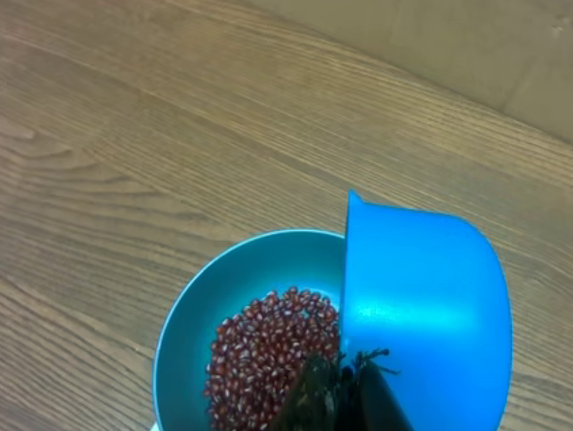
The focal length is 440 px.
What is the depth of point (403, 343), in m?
0.100
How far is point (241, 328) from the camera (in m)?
0.311
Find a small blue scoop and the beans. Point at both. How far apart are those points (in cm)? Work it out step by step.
Small blue scoop: pixel (427, 310), depth ~ 10.3 cm
Beans: pixel (261, 365), depth ~ 29.8 cm
Gap across the image ~ 11.0 cm
Depth gap = 29.8 - 10.3 = 19.5 cm
Straight-line distance = sqrt(gap across the image**2 + depth gap**2) = sqrt(11.0**2 + 19.5**2) = 22.4 cm
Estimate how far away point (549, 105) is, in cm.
45.5
